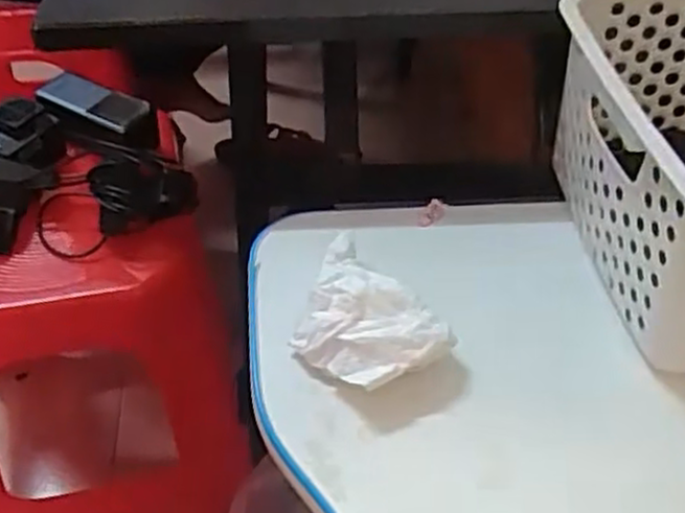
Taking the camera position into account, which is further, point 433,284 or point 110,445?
point 110,445

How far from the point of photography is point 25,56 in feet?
3.521

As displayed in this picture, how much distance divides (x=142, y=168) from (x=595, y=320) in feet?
1.440

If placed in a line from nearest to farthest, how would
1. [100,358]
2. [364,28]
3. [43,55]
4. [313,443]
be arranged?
1. [313,443]
2. [364,28]
3. [43,55]
4. [100,358]

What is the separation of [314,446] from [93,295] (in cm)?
37.6

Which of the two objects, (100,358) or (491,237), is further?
(100,358)

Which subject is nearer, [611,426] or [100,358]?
[611,426]

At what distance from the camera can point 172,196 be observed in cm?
68.5

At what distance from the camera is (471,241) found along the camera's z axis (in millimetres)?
460

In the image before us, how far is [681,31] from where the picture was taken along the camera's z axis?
475 millimetres

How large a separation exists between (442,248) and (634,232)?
4.16 inches

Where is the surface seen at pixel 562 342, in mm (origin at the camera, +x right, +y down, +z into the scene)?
(110, 43, 408)

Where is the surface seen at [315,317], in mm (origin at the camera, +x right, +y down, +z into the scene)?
(-15, 30, 389)

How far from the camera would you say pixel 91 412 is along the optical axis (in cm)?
112.3

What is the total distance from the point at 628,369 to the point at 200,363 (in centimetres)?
45.3

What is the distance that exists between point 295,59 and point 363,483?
142.2 cm

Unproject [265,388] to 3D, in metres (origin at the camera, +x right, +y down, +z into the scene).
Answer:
(-0.040, 0.065, 0.387)

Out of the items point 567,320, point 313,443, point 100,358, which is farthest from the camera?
point 100,358

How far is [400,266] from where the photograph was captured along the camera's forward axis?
436mm

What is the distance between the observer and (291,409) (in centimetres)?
37.5

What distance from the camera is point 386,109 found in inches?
68.30

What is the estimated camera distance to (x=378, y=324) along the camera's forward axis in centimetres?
37.9

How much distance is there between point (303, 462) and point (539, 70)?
1.229 meters
